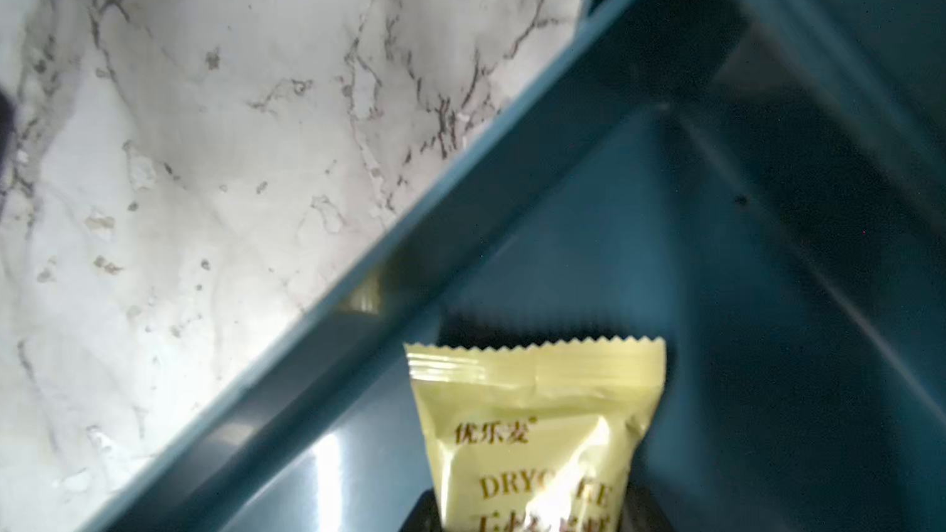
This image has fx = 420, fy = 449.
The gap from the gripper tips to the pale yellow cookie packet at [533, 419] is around 3 cm.
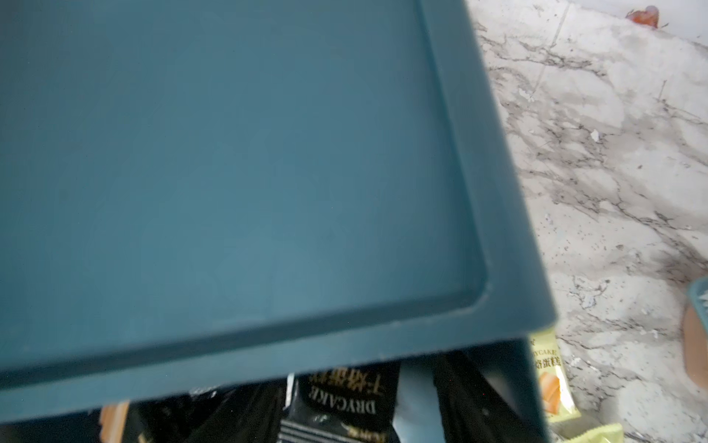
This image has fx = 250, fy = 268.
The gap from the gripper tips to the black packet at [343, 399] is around 2 cm.
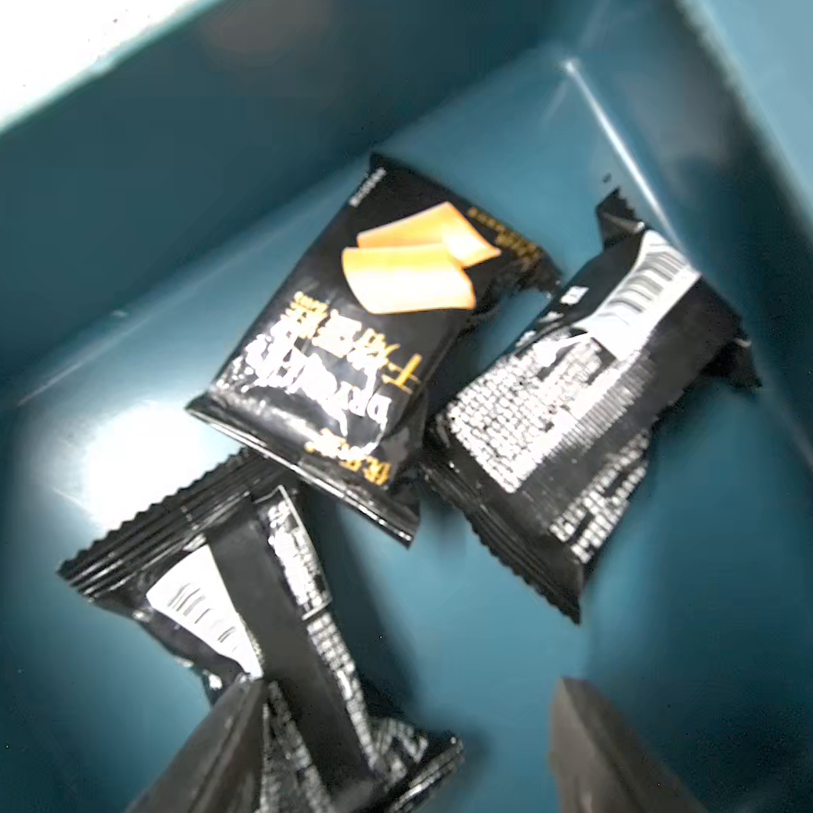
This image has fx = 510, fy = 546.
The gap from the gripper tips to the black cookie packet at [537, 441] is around 6 cm.
